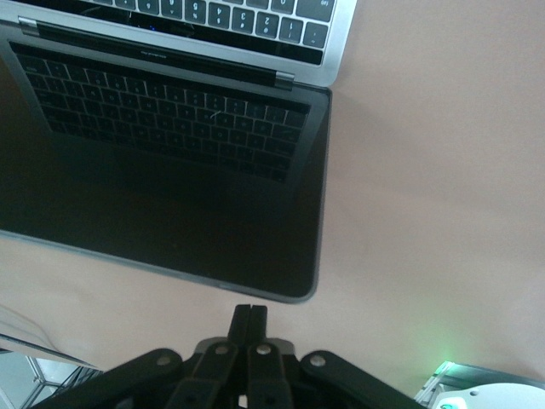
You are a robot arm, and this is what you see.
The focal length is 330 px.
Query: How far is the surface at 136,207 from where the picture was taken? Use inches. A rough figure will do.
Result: 6 in
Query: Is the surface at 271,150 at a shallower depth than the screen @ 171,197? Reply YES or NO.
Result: NO
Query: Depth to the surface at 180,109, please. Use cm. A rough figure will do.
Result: 21 cm
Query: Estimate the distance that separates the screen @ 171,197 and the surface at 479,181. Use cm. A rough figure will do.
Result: 28 cm
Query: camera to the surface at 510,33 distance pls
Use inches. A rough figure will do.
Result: 9 in
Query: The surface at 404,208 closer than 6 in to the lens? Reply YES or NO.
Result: NO
